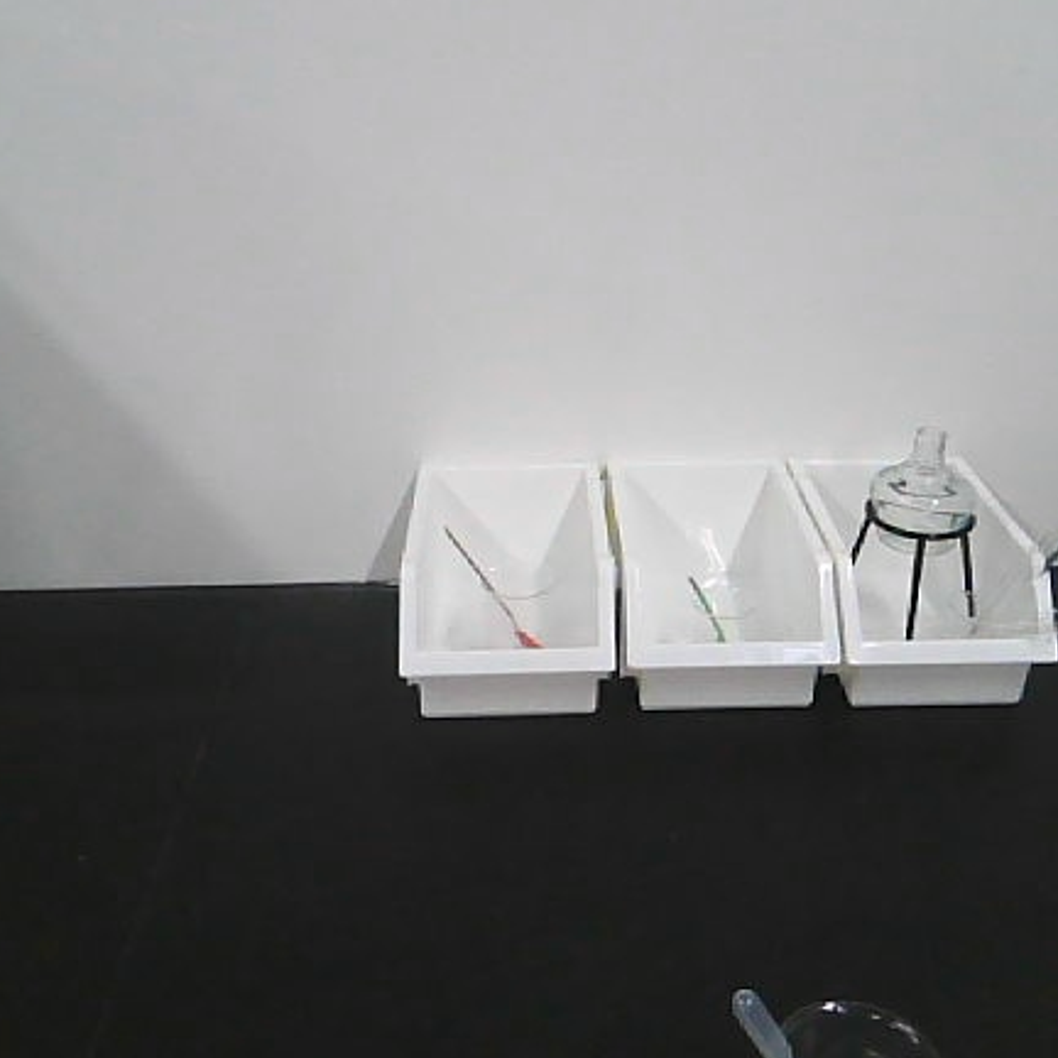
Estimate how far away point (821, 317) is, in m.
0.996
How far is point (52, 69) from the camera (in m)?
0.895
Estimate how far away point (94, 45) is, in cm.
89.3
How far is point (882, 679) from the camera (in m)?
0.888
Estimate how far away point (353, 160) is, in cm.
92.9
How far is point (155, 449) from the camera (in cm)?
102.4
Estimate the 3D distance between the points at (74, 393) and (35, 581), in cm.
18.6
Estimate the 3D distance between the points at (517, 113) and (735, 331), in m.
0.248
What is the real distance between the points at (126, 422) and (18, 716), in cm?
25.4
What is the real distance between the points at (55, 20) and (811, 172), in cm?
57.8
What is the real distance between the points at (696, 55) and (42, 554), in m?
0.700
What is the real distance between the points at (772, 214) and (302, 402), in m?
0.416
